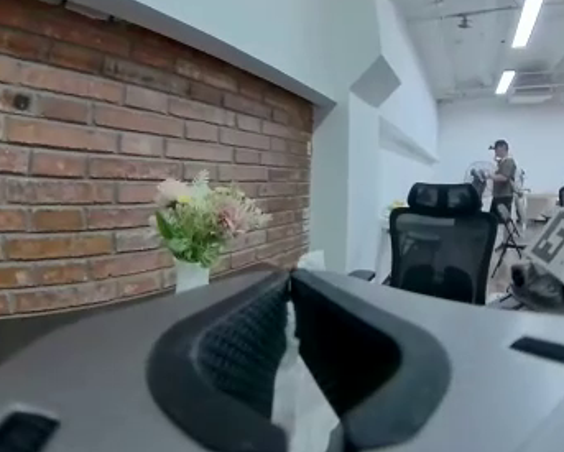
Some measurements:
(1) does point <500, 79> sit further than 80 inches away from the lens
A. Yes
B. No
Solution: A
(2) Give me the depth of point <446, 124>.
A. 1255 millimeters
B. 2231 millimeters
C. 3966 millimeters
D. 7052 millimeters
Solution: C
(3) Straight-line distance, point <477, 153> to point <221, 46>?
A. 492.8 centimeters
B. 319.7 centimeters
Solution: A
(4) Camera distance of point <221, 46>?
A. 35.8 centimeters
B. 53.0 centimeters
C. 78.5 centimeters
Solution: B
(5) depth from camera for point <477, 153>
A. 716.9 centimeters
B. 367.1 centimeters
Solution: B
